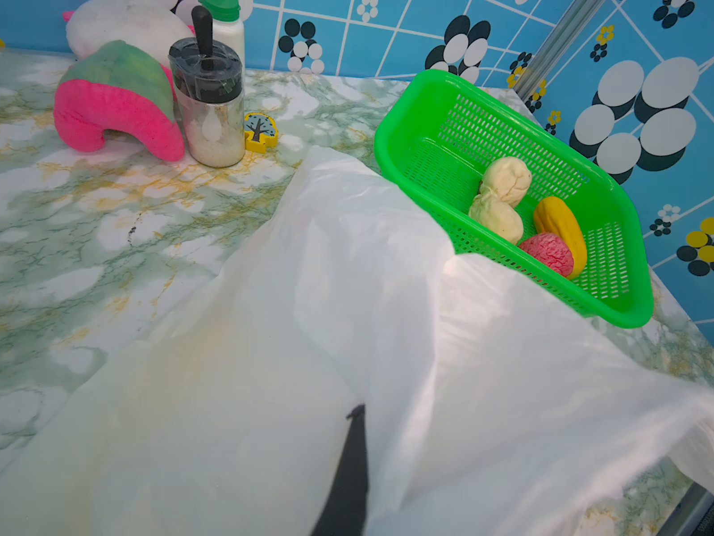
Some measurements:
The distance from the camera to the point at (x=640, y=349) is 45 cm.
The point at (x=75, y=194) lies at roughly 30 cm from the camera.
The point at (x=202, y=84) is at a depth of 28 cm.
In this image, the depth of the point at (x=225, y=69) is roughly 28 cm.
The distance between the lens and the point at (x=243, y=37) is 37 cm.
